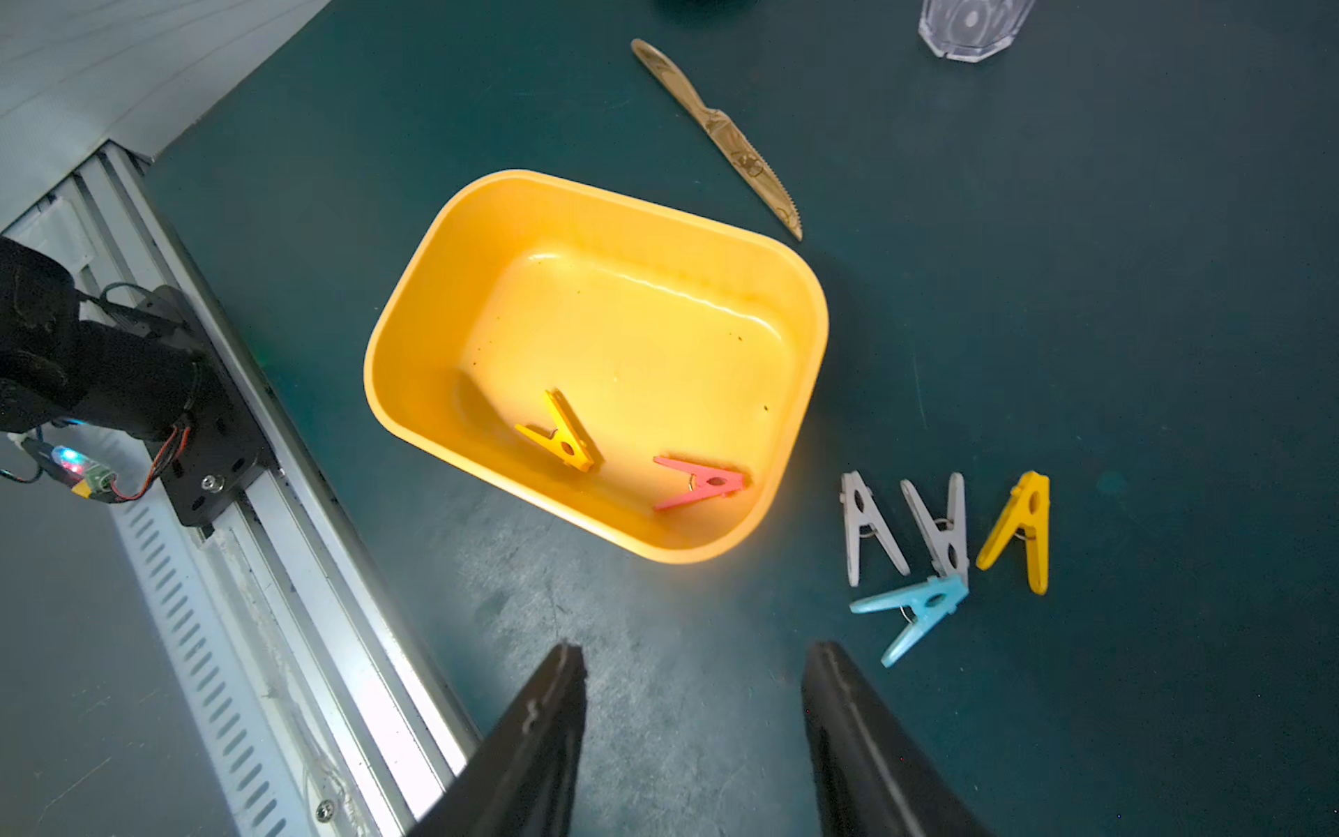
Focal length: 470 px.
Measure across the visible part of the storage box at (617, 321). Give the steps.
Real span ~ 17.3 cm
Endpoints: (531, 503), (672, 209)
Apparent span = sqrt((672 - 531)**2 + (503 - 209)**2) = 326 px
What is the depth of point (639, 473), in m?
0.295
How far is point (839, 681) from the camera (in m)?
0.079
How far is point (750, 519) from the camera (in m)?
0.218
